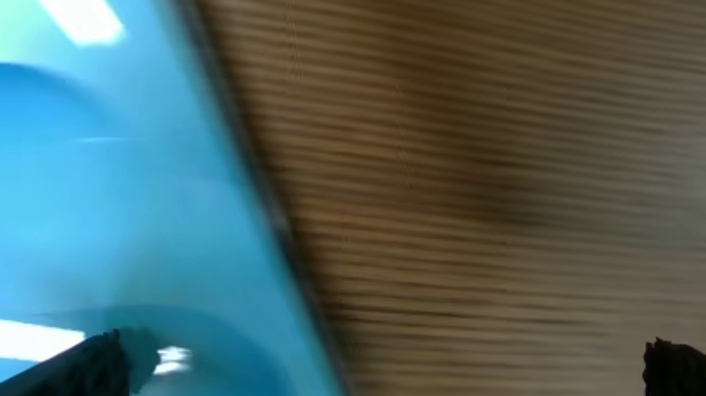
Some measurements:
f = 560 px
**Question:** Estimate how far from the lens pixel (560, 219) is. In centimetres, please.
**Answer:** 11.1 centimetres.

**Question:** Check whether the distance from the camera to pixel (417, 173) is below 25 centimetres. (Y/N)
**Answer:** Y.

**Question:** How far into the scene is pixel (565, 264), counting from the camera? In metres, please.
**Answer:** 0.114 metres.

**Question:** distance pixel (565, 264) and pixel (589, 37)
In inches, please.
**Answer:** 1.8 inches.

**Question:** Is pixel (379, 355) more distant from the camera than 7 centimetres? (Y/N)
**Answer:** Y.

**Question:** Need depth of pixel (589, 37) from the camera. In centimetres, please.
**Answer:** 10.0 centimetres.

